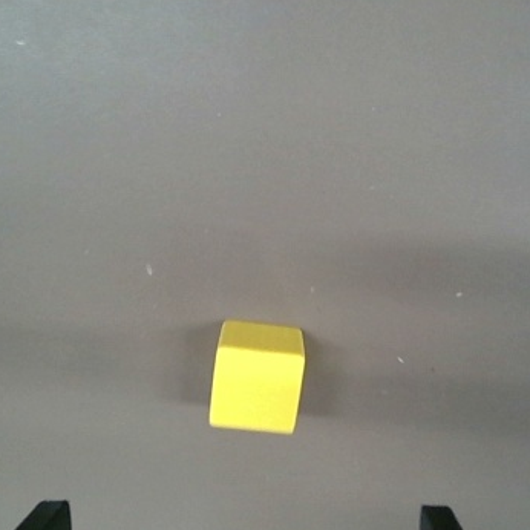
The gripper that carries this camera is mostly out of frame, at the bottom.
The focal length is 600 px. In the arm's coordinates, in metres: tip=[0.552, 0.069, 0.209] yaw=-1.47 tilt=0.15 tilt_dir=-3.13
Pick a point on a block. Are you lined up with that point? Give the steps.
Block: pixel (258, 377)
Going straight down, the gripper lands at: (273, 308)
Offset right in the picture ~ -0.008 m
Offset up in the picture ~ -0.026 m
Picture right, in the arm's axes = (cos(yaw), sin(yaw)) = (cos(-1.47), sin(-1.47)) = (0.101, -0.995)
Picture up, in the arm's axes = (-sin(yaw), cos(yaw)) = (0.995, 0.101)
Move = offset right * picture right + offset up * picture up = -0.008 * (0.101, -0.995) + (-0.026) * (0.995, 0.101) = (-0.027, 0.005) m
New position = tip + move = (0.552, 0.069) + (-0.027, 0.005) = (0.525, 0.074) m
Distance to move = sqrt((-0.027)**2 + 0.005**2) = 0.027 m
Lined up (within 0.02 m)? 0.027 >= 0.02, so no
